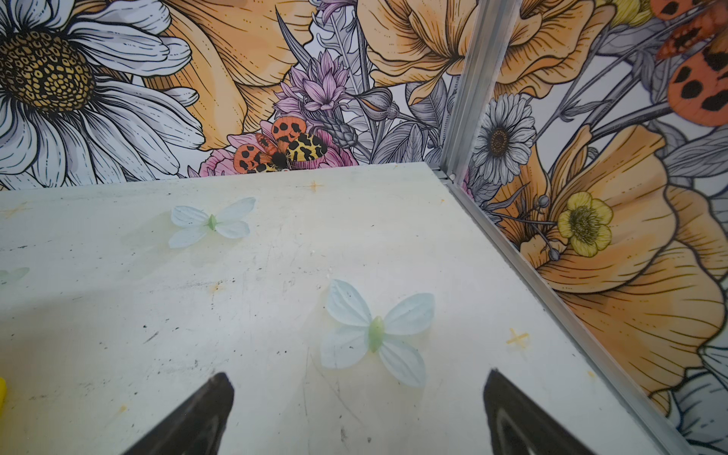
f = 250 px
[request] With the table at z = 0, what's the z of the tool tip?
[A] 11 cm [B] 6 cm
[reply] A
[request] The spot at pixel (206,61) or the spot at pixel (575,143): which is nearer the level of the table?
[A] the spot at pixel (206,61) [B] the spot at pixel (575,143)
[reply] B
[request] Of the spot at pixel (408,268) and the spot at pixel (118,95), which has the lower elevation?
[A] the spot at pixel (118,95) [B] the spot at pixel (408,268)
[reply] B
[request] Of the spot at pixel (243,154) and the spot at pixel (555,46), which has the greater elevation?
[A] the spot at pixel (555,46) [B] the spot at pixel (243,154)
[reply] A
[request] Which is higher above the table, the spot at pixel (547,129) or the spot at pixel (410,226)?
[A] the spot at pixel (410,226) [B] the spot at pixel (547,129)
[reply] B
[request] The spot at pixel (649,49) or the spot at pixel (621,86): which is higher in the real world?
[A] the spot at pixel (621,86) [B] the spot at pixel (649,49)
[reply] B
